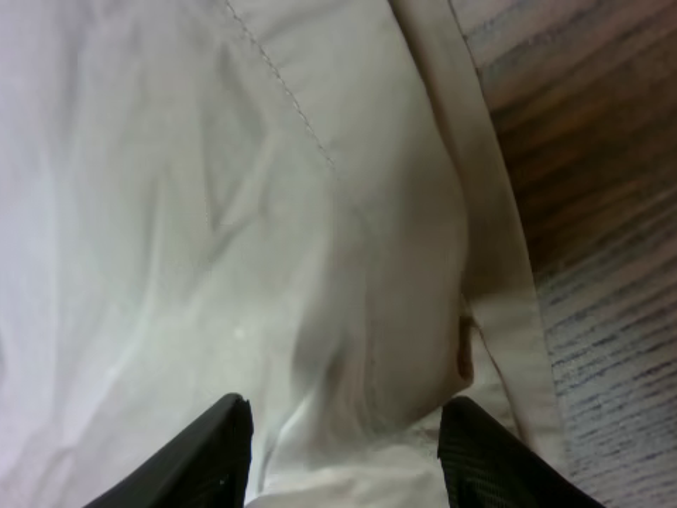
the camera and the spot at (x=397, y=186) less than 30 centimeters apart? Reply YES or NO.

YES.

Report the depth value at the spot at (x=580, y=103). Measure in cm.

9.6 centimeters.

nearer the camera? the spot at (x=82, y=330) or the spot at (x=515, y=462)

The spot at (x=515, y=462).

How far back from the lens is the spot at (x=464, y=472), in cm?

7.9 centimeters.

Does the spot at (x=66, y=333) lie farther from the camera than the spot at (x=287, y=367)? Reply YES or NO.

YES.

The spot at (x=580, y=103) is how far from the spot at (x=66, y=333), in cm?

18.3 centimeters.

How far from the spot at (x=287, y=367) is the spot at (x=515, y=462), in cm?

8.8 centimeters.

